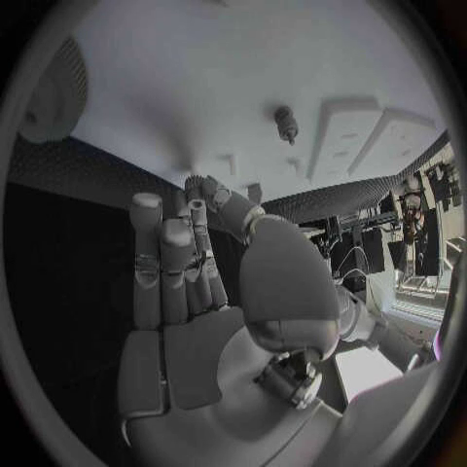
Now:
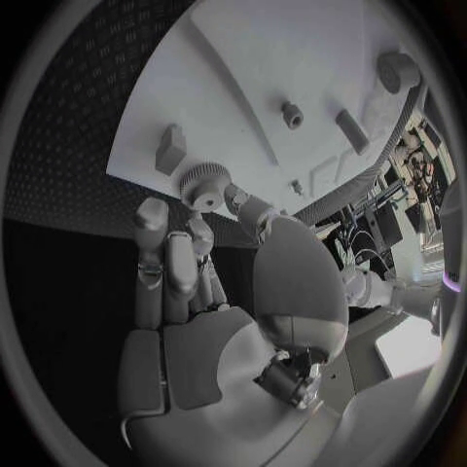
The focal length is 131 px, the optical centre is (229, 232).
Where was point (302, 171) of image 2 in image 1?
[303, 88]
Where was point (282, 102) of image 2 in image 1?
moved
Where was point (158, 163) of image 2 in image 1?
moved
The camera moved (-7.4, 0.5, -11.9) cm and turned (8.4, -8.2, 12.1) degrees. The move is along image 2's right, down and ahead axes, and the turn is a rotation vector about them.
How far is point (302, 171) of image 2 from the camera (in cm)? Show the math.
Same point in image 1: (303, 88)
Lens distortion: too large to triangulate
Depth by eye ~ 17.7 cm
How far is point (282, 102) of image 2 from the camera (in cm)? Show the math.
Same point in image 1: it moved, so can't triangulate
Depth by eye ~ 7.2 cm
